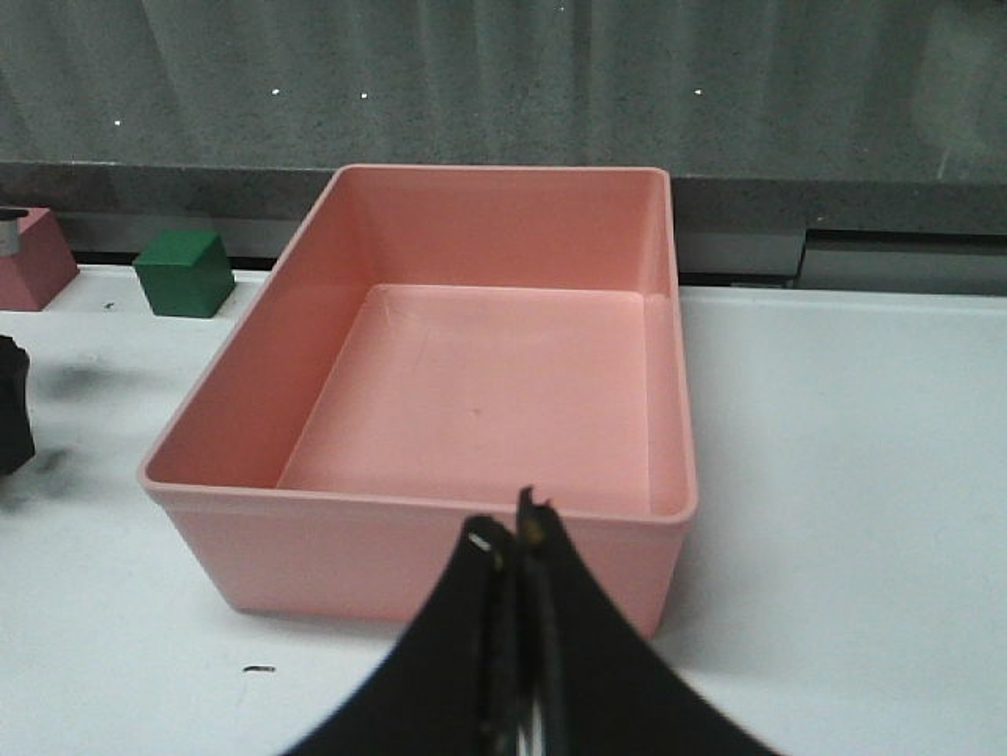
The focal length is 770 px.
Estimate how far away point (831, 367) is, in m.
0.529
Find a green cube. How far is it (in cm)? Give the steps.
Pixel: (183, 268)
Opposite edges: (184, 230), (184, 315)
Apparent span = 315 - 230 = 85 px
True span ≈ 6.6 cm
Distance = focal length × true span / apparent span = 770 × 6.6 / 85 = 59.8 cm
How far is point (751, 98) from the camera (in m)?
0.662
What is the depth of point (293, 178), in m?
0.596
